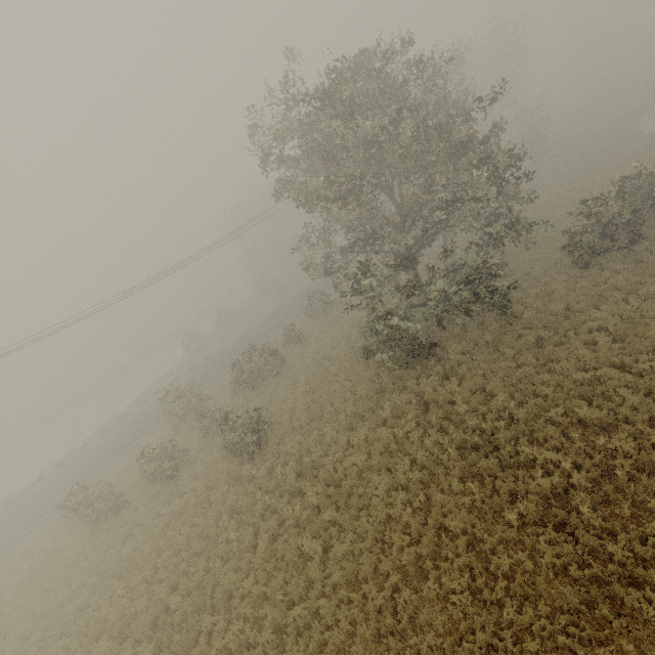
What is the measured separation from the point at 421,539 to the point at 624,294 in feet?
46.7

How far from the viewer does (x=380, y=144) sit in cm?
1237

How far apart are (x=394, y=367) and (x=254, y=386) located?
474 inches

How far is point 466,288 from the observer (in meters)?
16.0

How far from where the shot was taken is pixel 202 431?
71.6ft

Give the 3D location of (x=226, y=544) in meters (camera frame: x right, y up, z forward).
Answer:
(-4.30, -9.29, 13.98)

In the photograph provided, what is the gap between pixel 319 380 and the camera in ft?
70.9

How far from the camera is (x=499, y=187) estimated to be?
14938mm

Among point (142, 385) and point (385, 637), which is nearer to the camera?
point (385, 637)

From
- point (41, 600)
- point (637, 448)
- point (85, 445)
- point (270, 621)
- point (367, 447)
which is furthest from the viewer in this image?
point (85, 445)

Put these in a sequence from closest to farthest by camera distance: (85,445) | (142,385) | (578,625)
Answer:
1. (578,625)
2. (85,445)
3. (142,385)

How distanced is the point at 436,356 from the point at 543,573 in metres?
10.4

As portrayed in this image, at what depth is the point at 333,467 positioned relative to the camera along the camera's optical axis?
1427 cm

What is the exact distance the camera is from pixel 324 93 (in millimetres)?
11664

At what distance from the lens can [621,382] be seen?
37.4 feet

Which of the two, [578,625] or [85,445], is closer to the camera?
[578,625]

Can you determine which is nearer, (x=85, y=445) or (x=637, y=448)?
(x=637, y=448)
